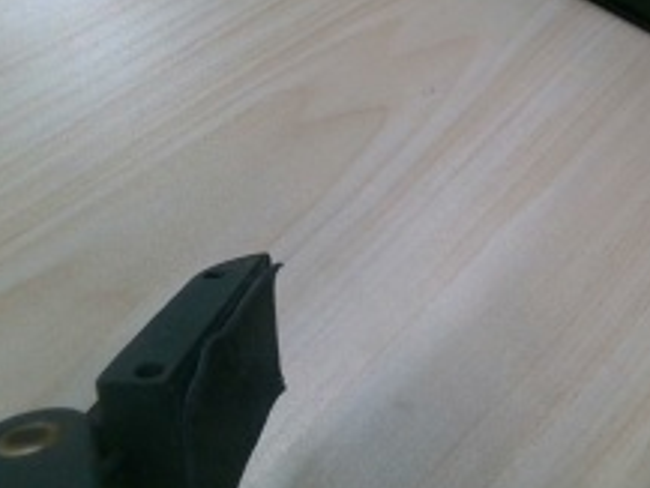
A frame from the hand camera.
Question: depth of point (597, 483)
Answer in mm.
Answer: 126 mm.

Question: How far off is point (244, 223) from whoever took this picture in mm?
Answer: 163 mm.

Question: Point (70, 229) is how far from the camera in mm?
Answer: 164 mm.

